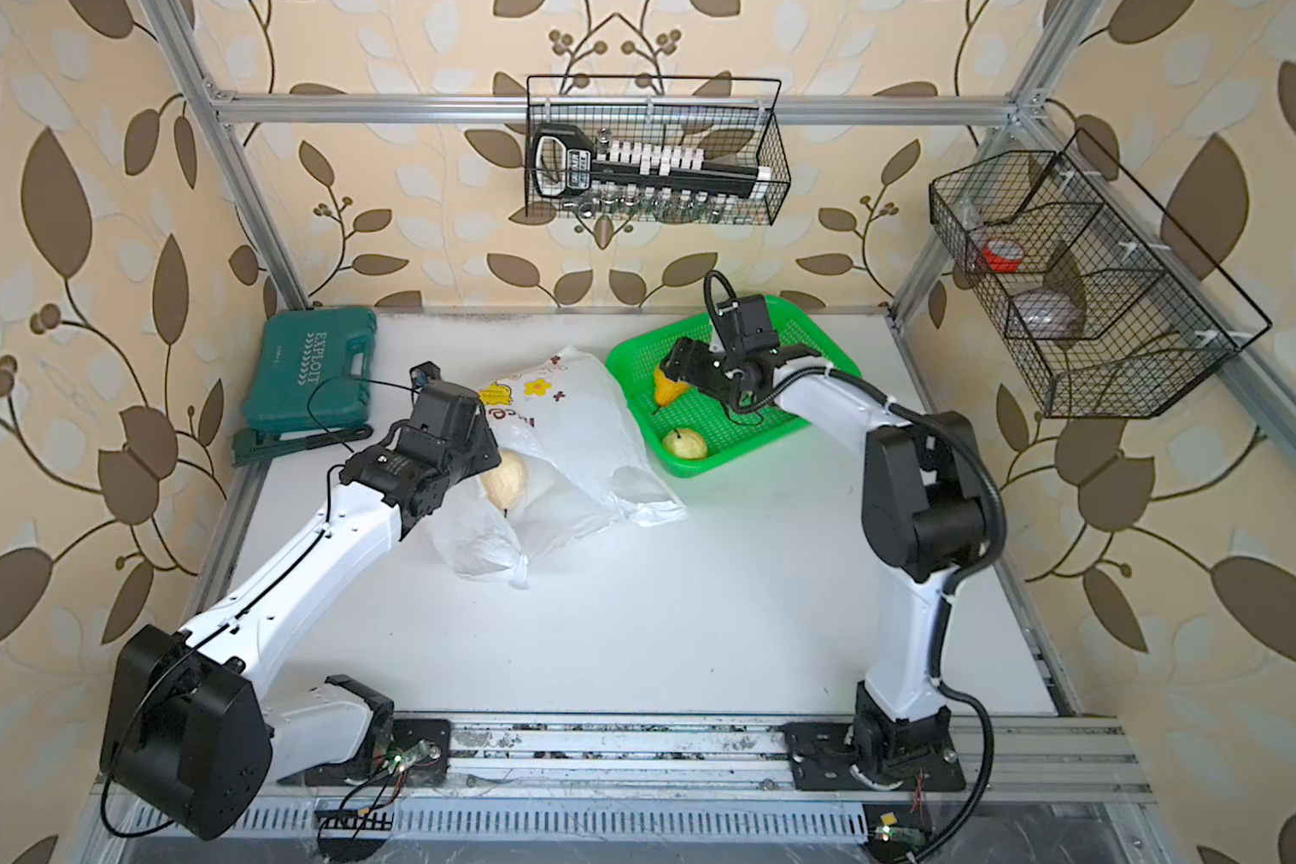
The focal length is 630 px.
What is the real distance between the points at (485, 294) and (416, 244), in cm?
16.8
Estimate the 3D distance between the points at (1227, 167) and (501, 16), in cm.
84.5
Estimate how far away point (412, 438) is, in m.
0.632
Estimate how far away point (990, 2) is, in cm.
84.2
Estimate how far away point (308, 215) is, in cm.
111.0
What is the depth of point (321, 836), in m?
0.713
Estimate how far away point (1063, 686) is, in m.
0.853
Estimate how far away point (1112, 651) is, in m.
0.794
